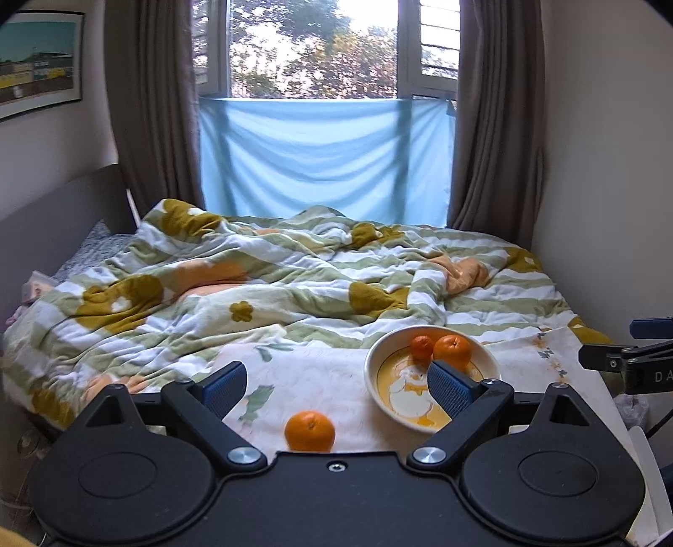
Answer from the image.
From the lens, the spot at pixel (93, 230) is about 108 centimeters away.
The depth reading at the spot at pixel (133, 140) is 119 centimeters.
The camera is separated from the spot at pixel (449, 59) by 117 centimeters.
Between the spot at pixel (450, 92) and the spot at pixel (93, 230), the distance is 181 centimeters.
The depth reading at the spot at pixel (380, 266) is 108 centimeters.
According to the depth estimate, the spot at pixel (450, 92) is 125 centimeters from the camera.
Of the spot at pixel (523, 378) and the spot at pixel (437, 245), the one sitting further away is the spot at pixel (437, 245).
